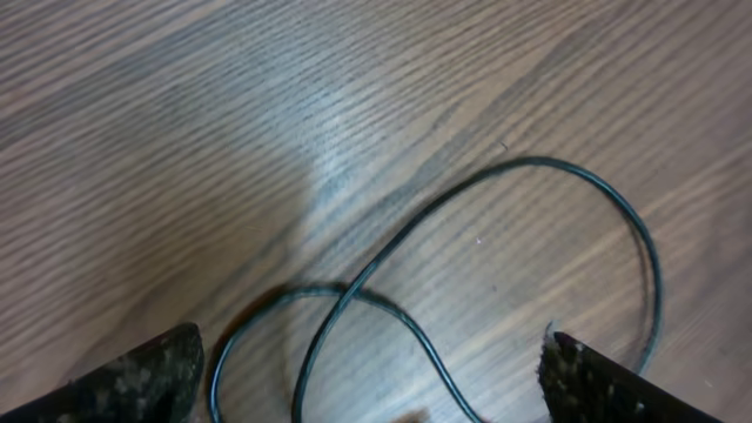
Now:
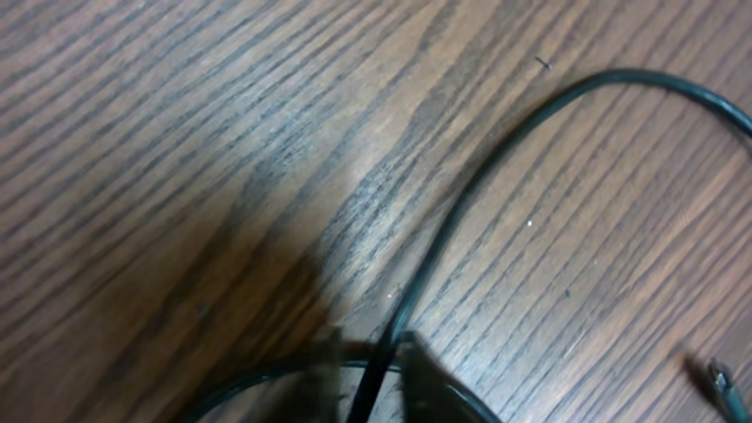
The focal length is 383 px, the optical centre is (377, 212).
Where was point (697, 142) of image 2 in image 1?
[600, 212]
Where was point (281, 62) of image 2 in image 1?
[353, 125]
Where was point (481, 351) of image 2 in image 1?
[434, 310]
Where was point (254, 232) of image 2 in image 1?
[321, 215]
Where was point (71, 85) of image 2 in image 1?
[245, 121]
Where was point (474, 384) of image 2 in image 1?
[426, 330]
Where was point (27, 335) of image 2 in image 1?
[200, 245]
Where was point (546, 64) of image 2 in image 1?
[507, 147]
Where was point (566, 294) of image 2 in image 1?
[494, 289]
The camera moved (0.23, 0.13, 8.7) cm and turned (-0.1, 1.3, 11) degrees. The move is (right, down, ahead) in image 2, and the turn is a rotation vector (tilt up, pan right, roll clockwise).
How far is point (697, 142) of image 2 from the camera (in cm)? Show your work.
Match in image 1: (600, 212)
Lens distortion: small
Without the rotation = (600, 212) rotated by (0.1, -1.3, -11) degrees = (584, 170)
Shift in x = 584 − 697 = -113 px
Pixels from centre = 584 − 377 = 207 px
Depth = (focal length × move right − pixels from centre × move ahead) ÷ shift = (383 × 0.23 − 207 × 8.7) ÷ (-113) = (88.09 − 1800.9) ÷ (-113) = -1712.81 ÷ (-113) = 15.2 cm
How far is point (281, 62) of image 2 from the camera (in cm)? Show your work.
Match in image 1: (353, 125)
Lens distortion: small
Without the rotation = (353, 125) rotated by (0.1, -1.3, -11) degrees = (328, 131)
Shift in y = 131 − 62 = 69 px
Pixels from centre = 131 − 212 = -81 px
Depth = (focal length × move down − pixels from centre × move ahead) ÷ shift = (383 × 0.13 − (-81) × 8.7) ÷ 69 = (49.79 − (-704.7)) ÷ 69 = 754.49 ÷ 69 = 10.9 cm
